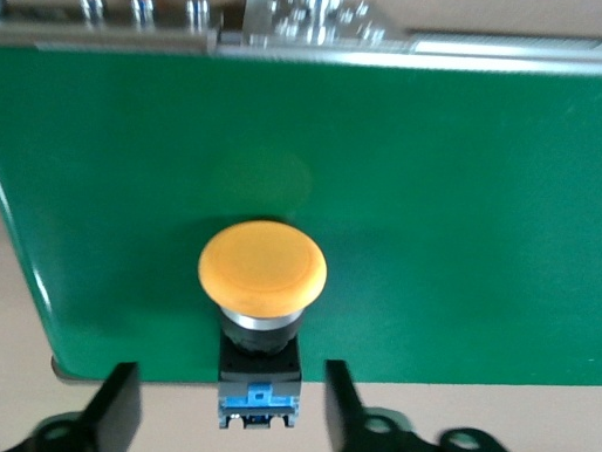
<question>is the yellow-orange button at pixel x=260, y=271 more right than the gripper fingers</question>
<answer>Yes</answer>
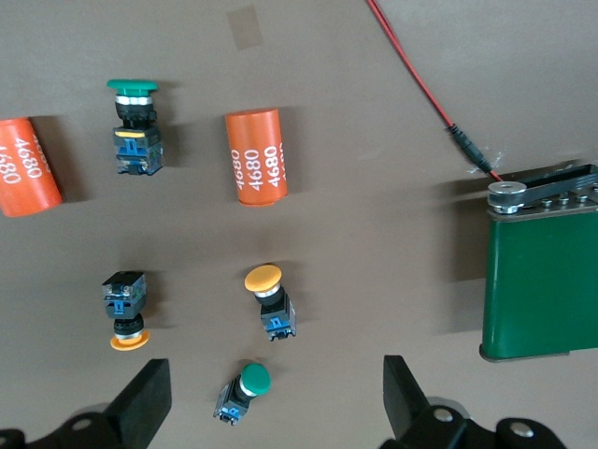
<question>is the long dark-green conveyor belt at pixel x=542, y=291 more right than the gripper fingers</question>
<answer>Yes</answer>
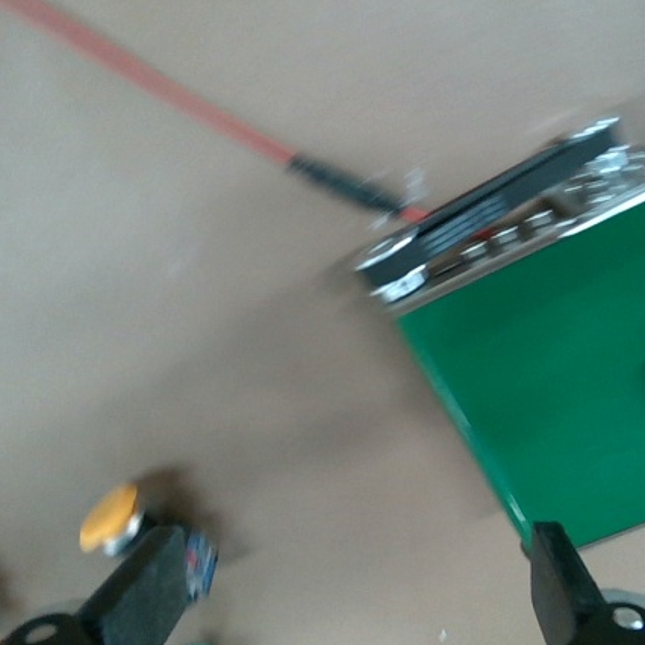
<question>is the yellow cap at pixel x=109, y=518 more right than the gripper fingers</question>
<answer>No</answer>
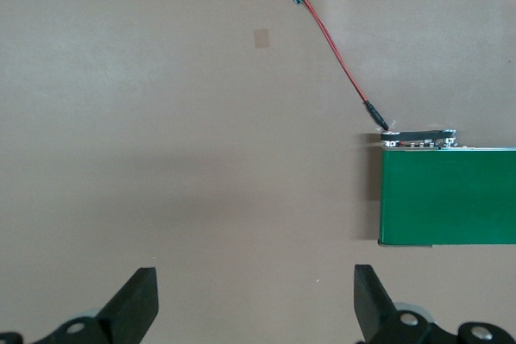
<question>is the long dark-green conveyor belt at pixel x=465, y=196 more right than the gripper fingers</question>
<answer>Yes</answer>
